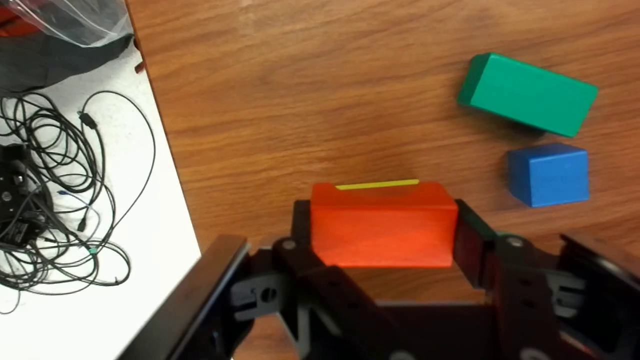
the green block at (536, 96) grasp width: 2.9 cm
